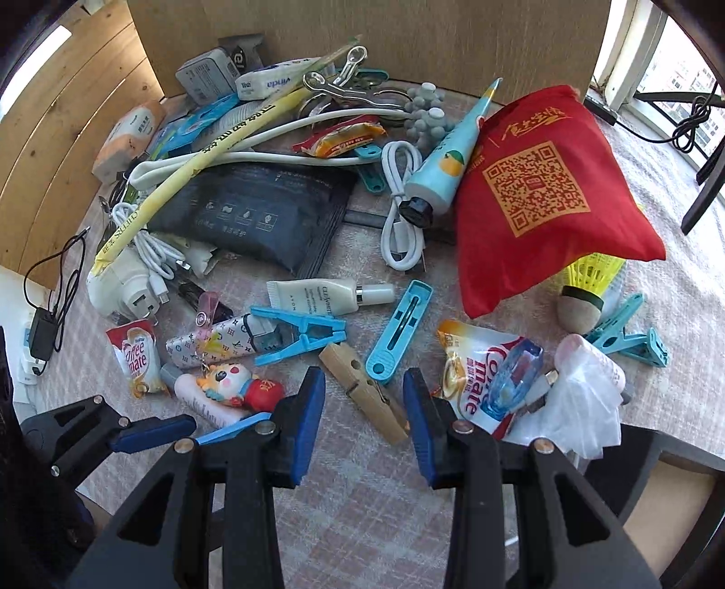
Q1. Can the hand, opened 33 mm, get around the wooden peg?
A1. Yes

Q2. What depth does the camera see the clothespins at? Roughly is fine.
A2. 138 mm

Q3. distance from the wipes pack near (x=263, y=213) to the clothespins near (x=299, y=333)? Roughly is fine.
A3. 74 mm

